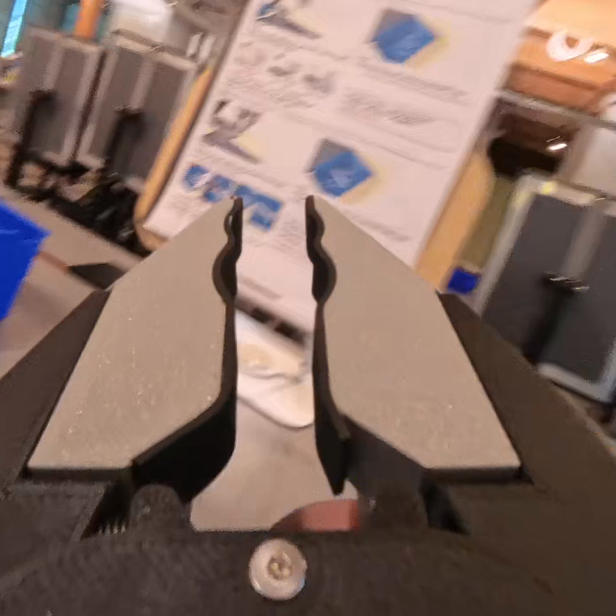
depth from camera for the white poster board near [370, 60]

The camera is 45.6 cm from the white poster board near [370, 60].

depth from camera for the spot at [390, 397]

The camera is 7.7 cm from the spot at [390, 397].

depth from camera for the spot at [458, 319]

The camera is 9.1 cm from the spot at [458, 319].

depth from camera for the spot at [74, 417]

The camera is 7.0 cm from the spot at [74, 417].

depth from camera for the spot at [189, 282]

The camera is 9.6 cm from the spot at [189, 282].

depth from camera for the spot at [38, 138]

The camera is 109.4 cm from the spot at [38, 138].

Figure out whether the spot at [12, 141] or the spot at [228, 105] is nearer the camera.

The spot at [228, 105] is nearer the lens.

